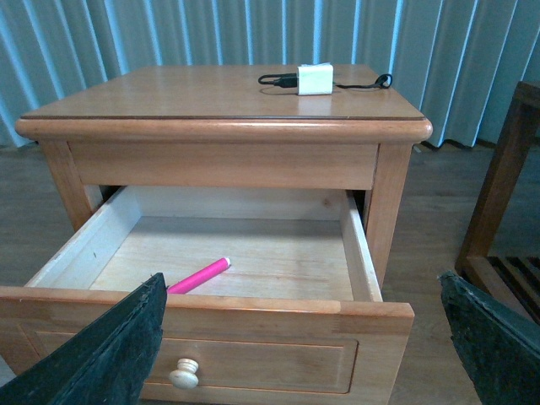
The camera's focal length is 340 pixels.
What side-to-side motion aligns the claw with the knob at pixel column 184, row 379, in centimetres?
left 8.1 cm
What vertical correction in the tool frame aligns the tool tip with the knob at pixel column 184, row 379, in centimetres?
down 19.6 cm
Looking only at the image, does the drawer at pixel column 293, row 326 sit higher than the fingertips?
no
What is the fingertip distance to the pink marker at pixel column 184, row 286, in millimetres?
335 mm
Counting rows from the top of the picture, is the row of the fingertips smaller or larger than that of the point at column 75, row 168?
larger
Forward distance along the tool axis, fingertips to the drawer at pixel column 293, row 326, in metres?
0.100 m
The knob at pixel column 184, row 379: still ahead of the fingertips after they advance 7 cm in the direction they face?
yes
